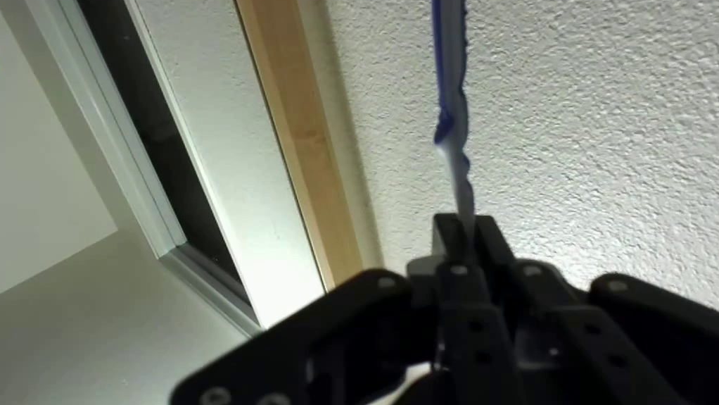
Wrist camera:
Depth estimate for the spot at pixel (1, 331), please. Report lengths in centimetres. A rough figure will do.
Around 212 cm

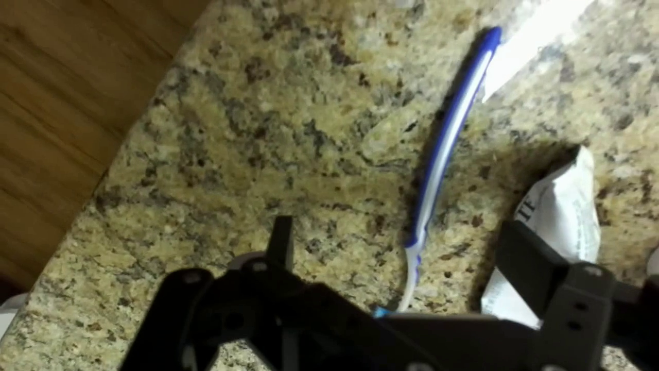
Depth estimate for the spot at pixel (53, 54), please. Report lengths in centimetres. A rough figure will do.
Around 114 cm

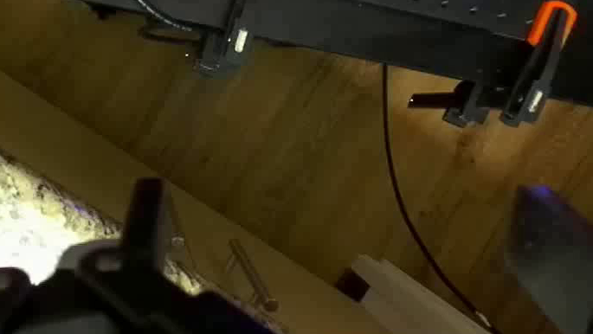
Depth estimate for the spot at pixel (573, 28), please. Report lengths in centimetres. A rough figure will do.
Around 54 cm

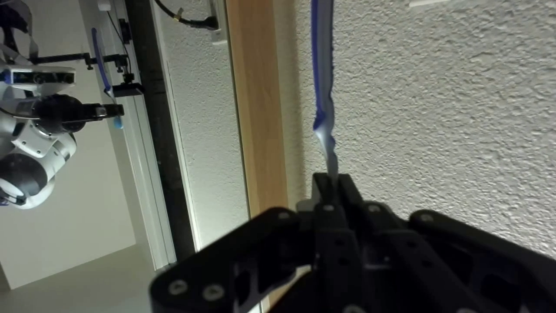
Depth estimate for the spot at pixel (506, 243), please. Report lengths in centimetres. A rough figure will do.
Around 11 cm

